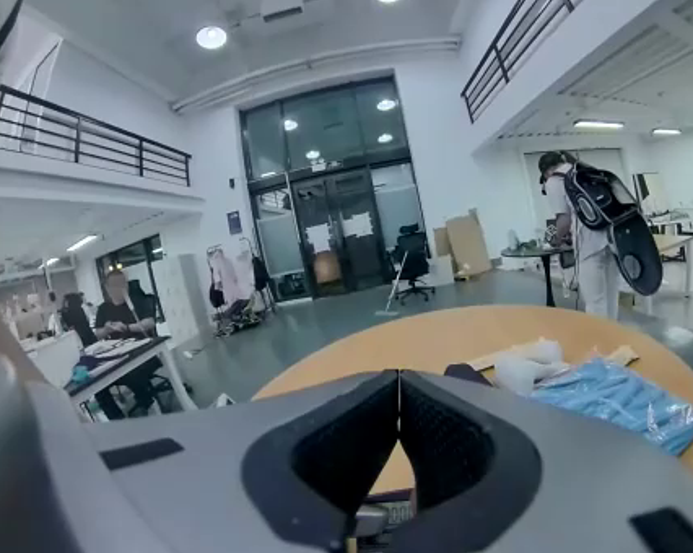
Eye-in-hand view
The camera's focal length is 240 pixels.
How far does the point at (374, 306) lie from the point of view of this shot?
3.67 meters
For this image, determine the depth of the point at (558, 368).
0.35 meters
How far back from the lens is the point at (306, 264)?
4.93 meters
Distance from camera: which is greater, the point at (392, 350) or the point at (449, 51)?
The point at (449, 51)
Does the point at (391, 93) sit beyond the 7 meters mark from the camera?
No
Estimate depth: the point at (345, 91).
4.23 meters
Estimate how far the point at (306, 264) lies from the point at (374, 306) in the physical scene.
1.87 meters
